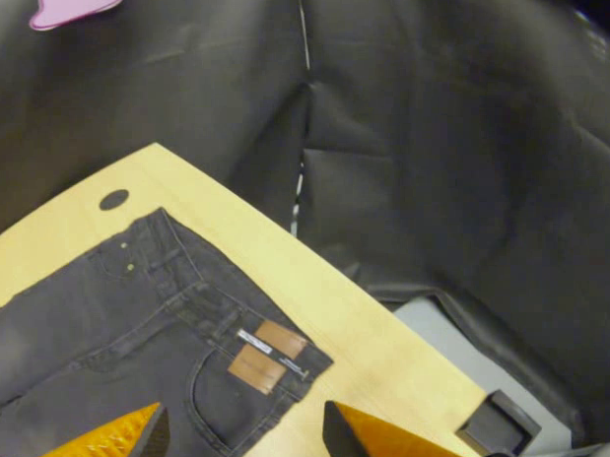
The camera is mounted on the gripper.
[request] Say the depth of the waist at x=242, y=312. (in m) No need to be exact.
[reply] It's roughly 0.27 m from the lens.
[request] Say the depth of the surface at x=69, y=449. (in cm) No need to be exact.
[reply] I'd estimate 6 cm.
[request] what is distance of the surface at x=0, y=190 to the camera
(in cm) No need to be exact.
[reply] 38 cm from the camera.
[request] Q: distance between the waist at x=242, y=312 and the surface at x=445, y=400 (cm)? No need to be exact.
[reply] Approximately 20 cm.
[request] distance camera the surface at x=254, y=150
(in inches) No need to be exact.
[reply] Maybe 32 in.
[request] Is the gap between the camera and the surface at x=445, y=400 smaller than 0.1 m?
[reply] No.
